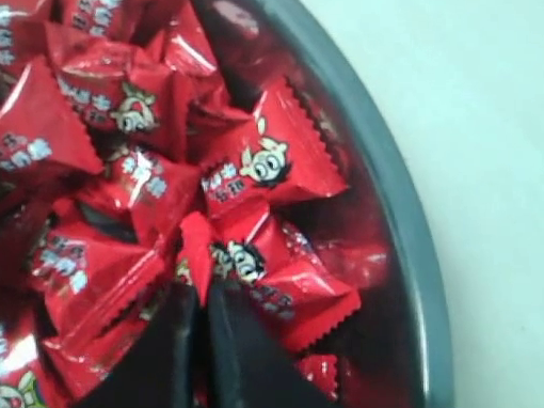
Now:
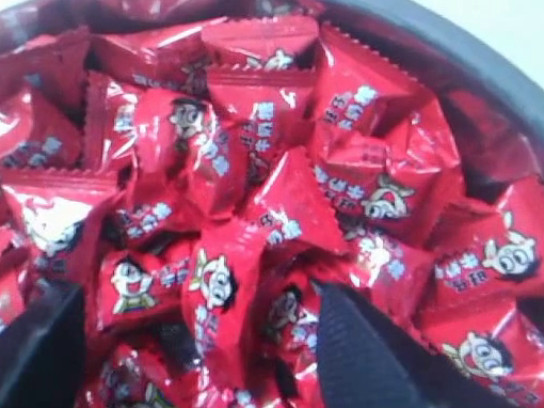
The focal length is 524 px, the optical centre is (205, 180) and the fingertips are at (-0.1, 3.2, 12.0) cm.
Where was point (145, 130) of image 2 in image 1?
out of view
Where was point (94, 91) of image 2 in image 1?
out of view
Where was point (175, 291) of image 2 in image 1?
out of view
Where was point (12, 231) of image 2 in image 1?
out of view
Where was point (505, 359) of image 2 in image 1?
[257, 263]
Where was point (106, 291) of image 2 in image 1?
out of view
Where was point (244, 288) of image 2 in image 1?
out of view
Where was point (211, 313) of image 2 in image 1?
out of view
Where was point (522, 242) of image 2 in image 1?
[274, 148]
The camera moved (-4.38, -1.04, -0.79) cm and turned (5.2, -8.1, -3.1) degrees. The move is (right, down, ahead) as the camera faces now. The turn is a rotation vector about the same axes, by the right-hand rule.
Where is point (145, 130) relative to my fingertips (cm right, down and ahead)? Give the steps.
In image 1: out of view, so can't triangulate
Depth ≈ 13.6 cm
Right of the camera = (x − centre x) × depth ÷ focal length = (145 − 205) × 13.6 ÷ 524 = -1.6 cm
Down from the camera = (y − centre y) × depth ÷ focal length = (130 − 180) × 13.6 ÷ 524 = -1.3 cm
Offset = (right, down, depth) − fingertips = (-1.6, -1.3, 13.6) − (-0.1, 3.2, 12.0) = (-1.5, -4.5, 1.6) cm
Would the fingertips close on that exact spot? no
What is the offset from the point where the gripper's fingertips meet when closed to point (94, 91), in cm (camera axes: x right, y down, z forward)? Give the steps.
In image 1: out of view, so can't triangulate
Depth ≈ 15.0 cm
Right of the camera = (x − centre x) × depth ÷ focal length = (94 − 205) × 15.0 ÷ 524 = -3.2 cm
Down from the camera = (y − centre y) × depth ÷ focal length = (91 − 180) × 15.0 ÷ 524 = -2.5 cm
Offset = (right, down, depth) − fingertips = (-3.2, -2.5, 15.0) − (-0.1, 3.2, 12.0) = (-3.1, -5.7, 3.0) cm
Would the fingertips close on that exact spot? no
